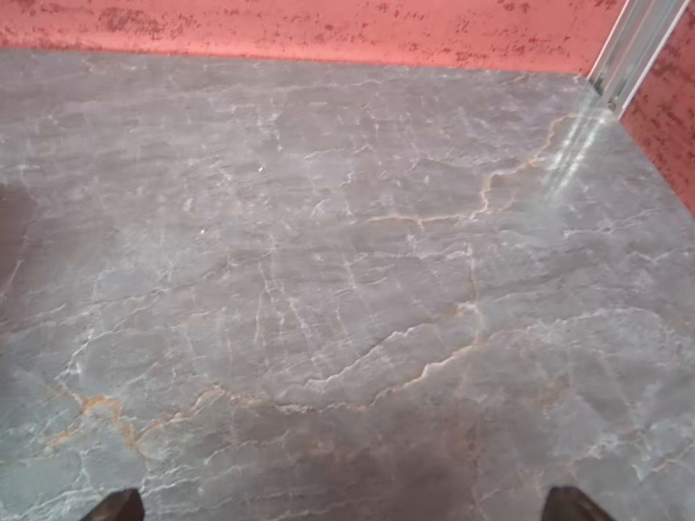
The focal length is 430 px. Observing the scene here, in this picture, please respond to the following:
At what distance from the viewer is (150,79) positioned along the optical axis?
13.48 inches

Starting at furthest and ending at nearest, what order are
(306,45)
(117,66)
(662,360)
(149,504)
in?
1. (306,45)
2. (117,66)
3. (662,360)
4. (149,504)

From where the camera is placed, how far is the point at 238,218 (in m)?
0.256

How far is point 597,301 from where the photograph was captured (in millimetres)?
242

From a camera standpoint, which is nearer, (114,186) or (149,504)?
(149,504)

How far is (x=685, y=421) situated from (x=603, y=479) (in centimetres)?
5.6

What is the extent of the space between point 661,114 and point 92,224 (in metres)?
0.469

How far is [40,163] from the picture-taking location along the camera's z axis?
26.9cm

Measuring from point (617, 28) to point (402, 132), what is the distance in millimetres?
260

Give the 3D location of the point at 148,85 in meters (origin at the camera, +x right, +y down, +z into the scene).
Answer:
(-0.157, -0.128, 0.335)

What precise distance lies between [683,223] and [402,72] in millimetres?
239

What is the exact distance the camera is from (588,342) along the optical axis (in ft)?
0.734

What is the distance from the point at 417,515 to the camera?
0.543 feet

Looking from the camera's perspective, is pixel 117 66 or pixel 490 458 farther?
pixel 117 66

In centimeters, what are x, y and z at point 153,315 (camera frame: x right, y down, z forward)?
(-9.6, 2.5, 20.9)

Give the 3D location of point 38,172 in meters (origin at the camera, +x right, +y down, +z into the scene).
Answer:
(-0.194, -0.051, 0.264)

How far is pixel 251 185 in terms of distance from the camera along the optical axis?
0.276 m

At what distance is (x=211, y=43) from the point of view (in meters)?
0.404

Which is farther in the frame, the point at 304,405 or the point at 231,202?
the point at 231,202

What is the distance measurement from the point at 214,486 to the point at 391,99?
29.4cm

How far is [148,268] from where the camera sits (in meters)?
0.226

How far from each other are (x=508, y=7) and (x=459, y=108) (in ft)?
0.412

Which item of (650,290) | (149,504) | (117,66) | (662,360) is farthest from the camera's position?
(117,66)
